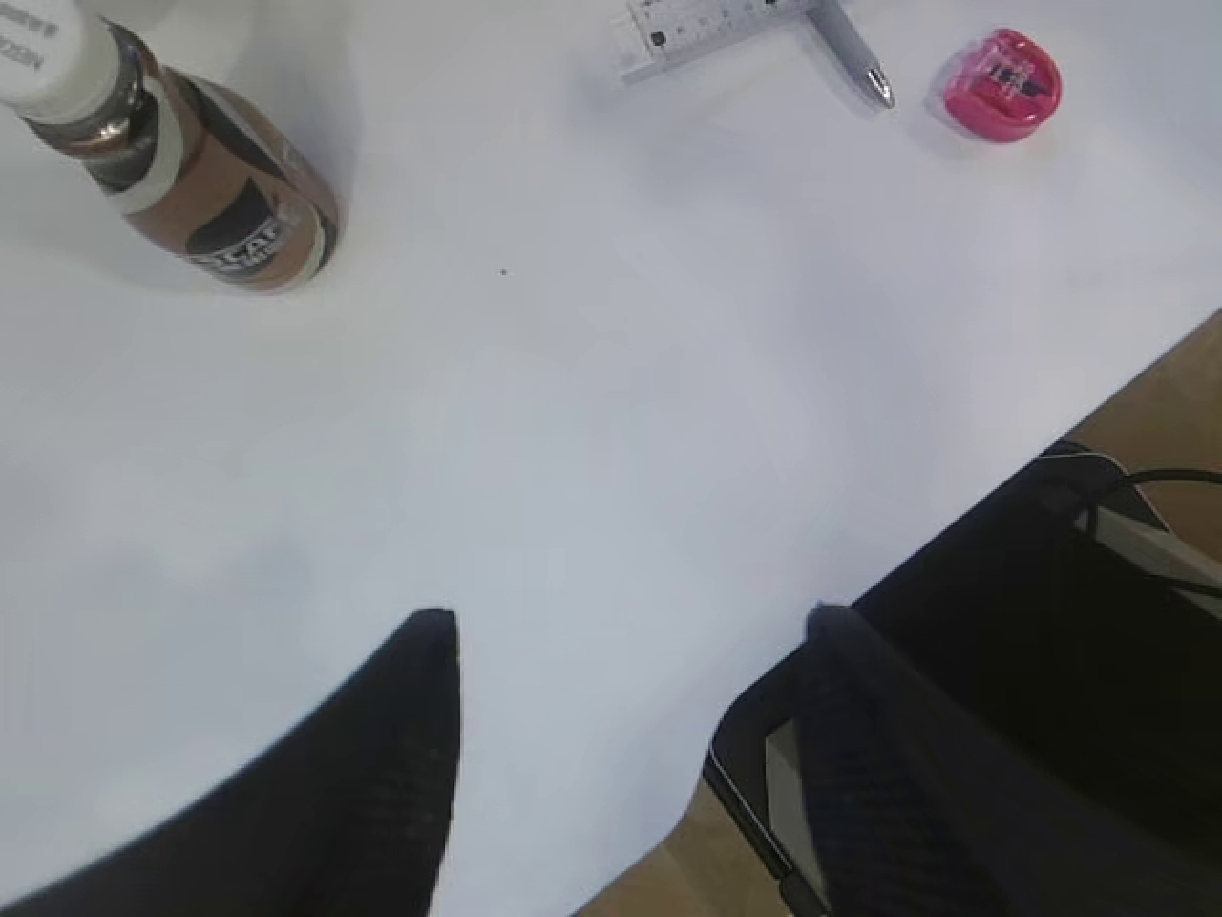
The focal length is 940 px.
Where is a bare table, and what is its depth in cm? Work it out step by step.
Location: (629, 442)
Opposite edges: (611, 86), (611, 877)
Apparent span = 877 - 86 = 791 px
True span ≈ 32.1 cm
Depth = focal length · true span / apparent span = 940 · 32.1 / 791 = 38.1 cm
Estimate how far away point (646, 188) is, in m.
0.392
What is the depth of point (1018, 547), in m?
0.763
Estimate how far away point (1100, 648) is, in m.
0.597
